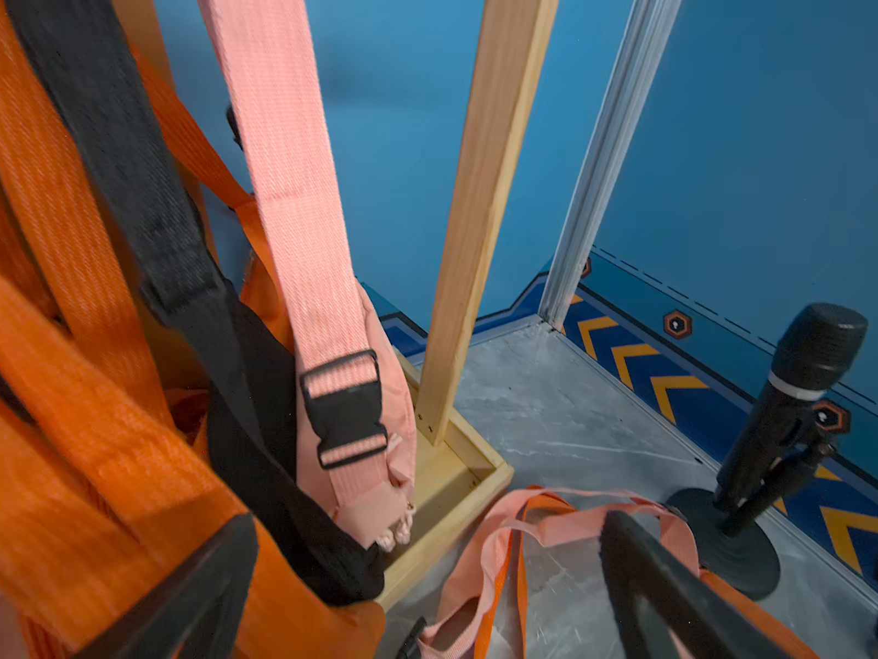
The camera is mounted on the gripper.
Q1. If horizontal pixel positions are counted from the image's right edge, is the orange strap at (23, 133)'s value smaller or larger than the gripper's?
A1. larger

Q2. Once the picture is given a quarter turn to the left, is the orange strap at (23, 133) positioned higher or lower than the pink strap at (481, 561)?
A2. lower

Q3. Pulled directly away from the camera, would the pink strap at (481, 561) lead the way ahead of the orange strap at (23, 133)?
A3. yes

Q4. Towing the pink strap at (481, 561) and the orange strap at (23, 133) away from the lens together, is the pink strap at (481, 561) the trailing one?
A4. no

